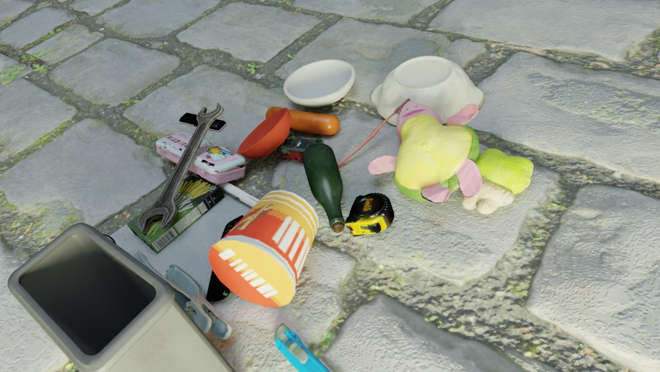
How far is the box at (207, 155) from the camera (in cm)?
88.0
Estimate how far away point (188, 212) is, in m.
0.805
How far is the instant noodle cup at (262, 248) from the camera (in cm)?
65.7
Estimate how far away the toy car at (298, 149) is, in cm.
84.7
